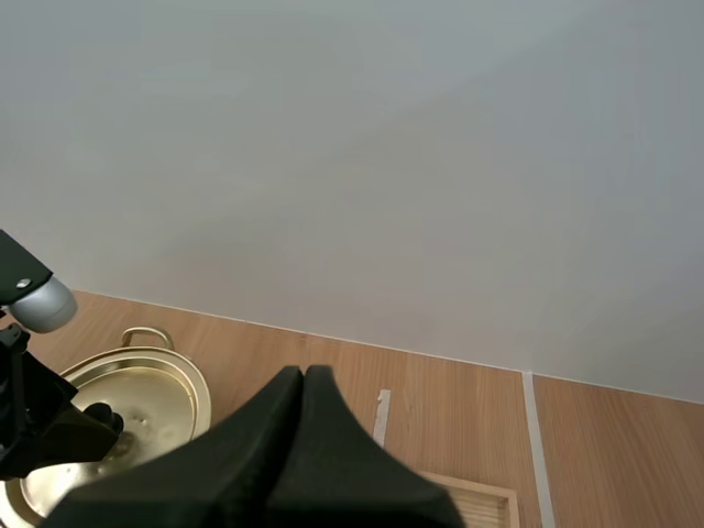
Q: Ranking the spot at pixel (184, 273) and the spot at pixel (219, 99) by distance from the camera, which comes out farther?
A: The spot at pixel (184, 273).
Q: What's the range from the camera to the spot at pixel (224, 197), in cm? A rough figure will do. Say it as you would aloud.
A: Forty centimetres.
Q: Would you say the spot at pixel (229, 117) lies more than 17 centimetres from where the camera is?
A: Yes.
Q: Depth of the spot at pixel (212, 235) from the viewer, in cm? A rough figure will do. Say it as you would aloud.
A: Forty-four centimetres.
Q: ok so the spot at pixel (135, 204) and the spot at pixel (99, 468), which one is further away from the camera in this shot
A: The spot at pixel (135, 204).
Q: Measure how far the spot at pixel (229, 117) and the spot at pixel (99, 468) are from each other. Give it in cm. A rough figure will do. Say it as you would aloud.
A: Thirty centimetres.
